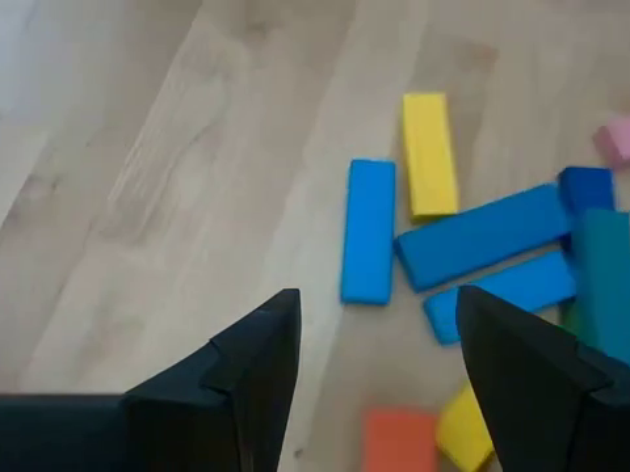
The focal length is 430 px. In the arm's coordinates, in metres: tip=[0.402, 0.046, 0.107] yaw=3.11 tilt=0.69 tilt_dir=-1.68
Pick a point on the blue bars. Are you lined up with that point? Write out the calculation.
Blue bars: at (484, 236)
Going straight down, the gripper lands at: (345, 350)
Gap right in the image ≈ 0.071 m
Gap up in the image ≈ 0.055 m
Image right, in the arm's axes = (cos(yaw), sin(yaw)) = (cos(3.11), sin(3.11)) = (-1.000, 0.032)
Image up, in the arm's axes = (-sin(yaw), cos(yaw)) = (-0.032, -1.000)
Move = gap right × image right + gap up × image up = 0.071 × (-1.000, 0.032) + 0.055 × (-0.032, -1.000) = (-0.073, -0.053) m
Target = tip + move = (0.402, 0.046) + (-0.073, -0.053) = (0.329, -0.007) m
Length of the move = √((-0.073)² + (-0.053)²) = 0.090 m
Lined up (within 0.02 m)? 0.090 ≥ 0.02, so no
